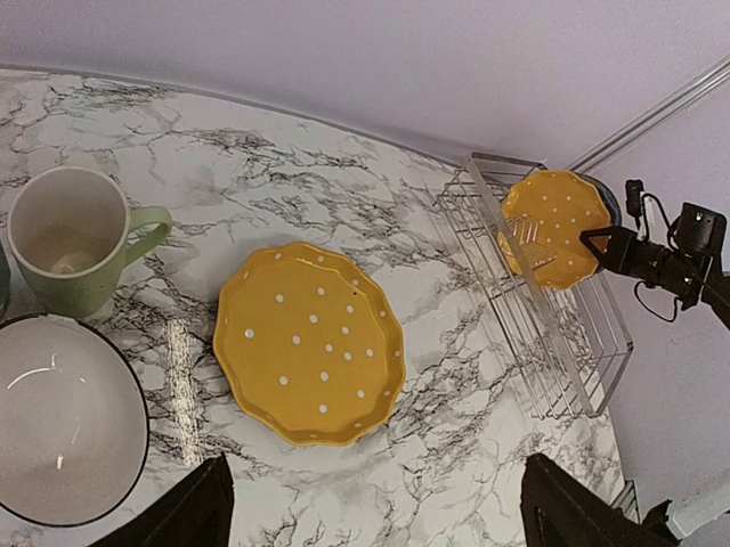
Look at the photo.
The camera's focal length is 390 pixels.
To point right at the pale-green mug at (72, 221), I need to shift 22 cm to the left and 4 cm up.
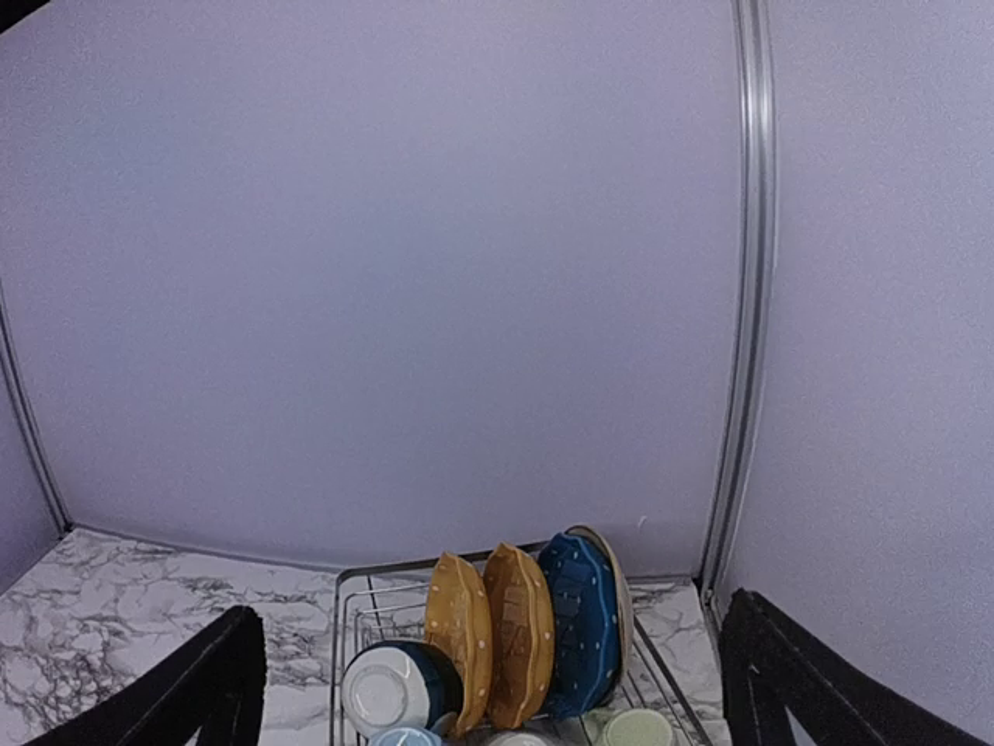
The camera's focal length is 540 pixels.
To point right at the white bowl at (384, 690), I need to shift 9 cm to the left and 34 cm down.
